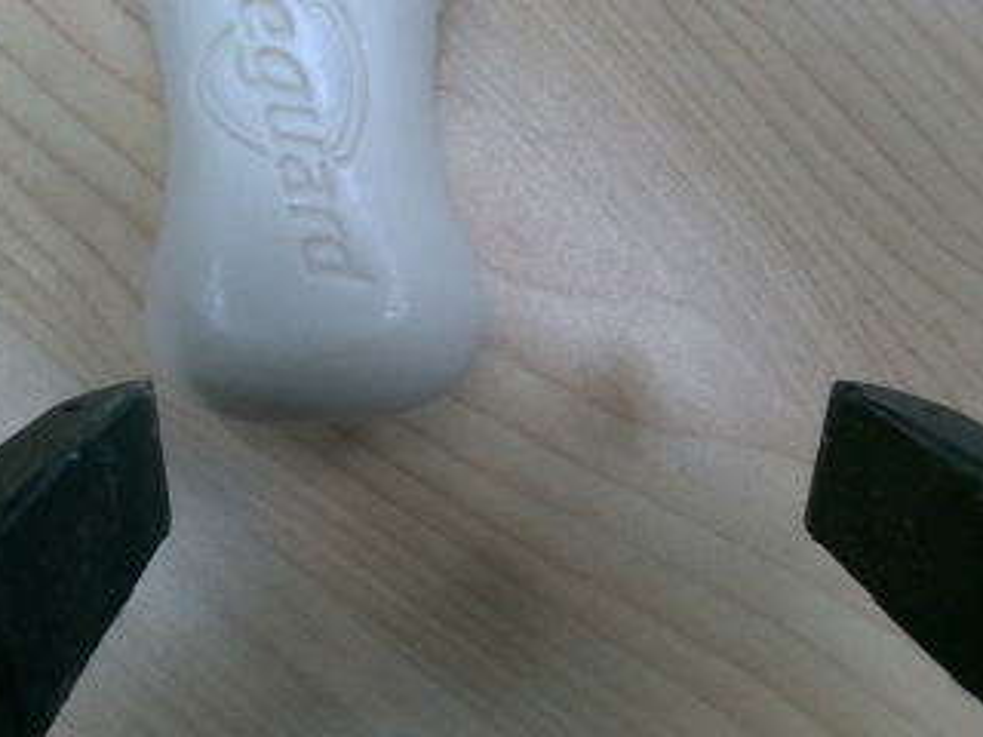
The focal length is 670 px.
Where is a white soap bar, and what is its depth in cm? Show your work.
Pixel: (311, 216)
Endpoints: (164, 210), (456, 210)
Apparent size = 456 - 164 = 292 px
Real size ≈ 4.2 cm
Depth = focal length · real size / apparent size = 670 · 4.2 / 292 = 9.6 cm
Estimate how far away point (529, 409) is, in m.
0.123
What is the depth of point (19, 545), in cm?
6.1
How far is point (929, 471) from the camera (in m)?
0.071
